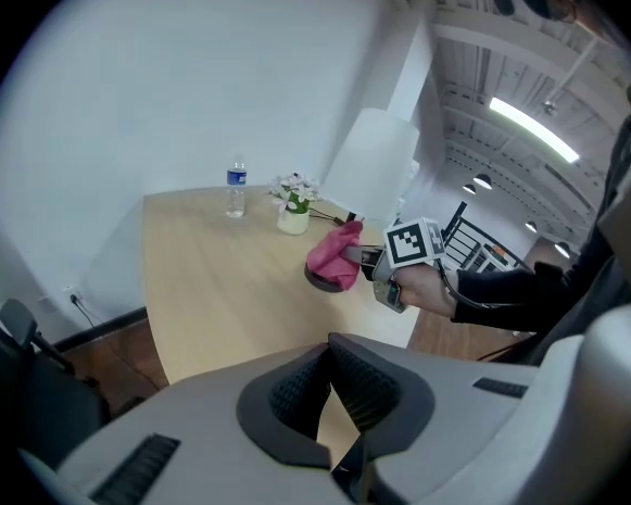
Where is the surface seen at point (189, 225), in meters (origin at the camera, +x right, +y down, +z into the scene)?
(-0.403, -0.087, 0.452)

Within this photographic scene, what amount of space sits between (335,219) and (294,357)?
704mm

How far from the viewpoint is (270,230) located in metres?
0.553

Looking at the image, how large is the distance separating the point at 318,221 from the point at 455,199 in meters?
5.422

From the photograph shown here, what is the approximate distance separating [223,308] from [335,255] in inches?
9.79

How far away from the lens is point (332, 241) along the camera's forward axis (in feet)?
1.114

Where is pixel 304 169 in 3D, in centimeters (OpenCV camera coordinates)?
(-8.4, -60.1, 111.7)

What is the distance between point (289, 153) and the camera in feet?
3.114

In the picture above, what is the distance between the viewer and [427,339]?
49.28 inches

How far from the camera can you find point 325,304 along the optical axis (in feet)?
1.169

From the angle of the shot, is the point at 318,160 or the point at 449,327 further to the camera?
the point at 449,327

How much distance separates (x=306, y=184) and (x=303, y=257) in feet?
0.753

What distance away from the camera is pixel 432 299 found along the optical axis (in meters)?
0.209

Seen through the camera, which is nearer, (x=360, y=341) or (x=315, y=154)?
(x=360, y=341)

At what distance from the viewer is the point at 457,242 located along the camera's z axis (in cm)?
273.0

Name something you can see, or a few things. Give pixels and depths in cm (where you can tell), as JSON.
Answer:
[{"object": "water bottle", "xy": [236, 189]}, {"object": "pink cloth", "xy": [333, 253], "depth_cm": 34.5}, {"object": "white shade", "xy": [373, 165], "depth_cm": 23.5}]

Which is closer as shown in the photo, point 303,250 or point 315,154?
point 303,250

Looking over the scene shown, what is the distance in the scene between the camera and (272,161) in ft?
2.959
